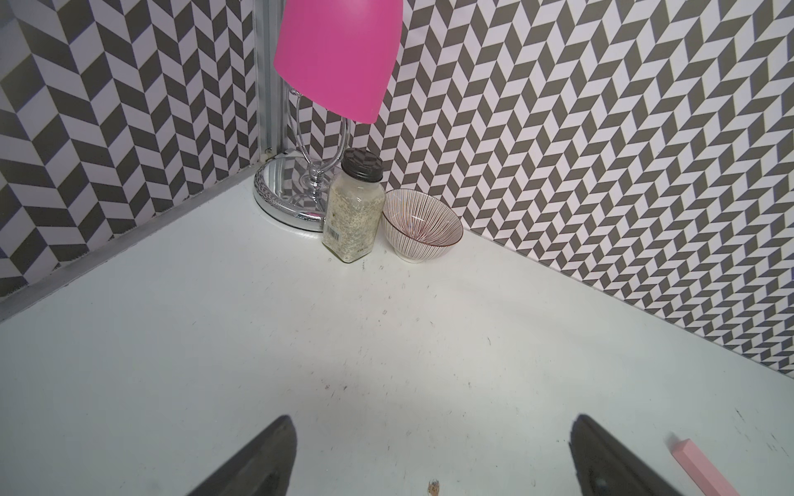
**Question:** Should a hand pushing the spice jar toward the gripper rest on its left side, camera's view?
**Answer:** Yes

**Question:** From the camera's view, which side of the spice jar, right or left, is nearer to the gripper?
**Answer:** Right

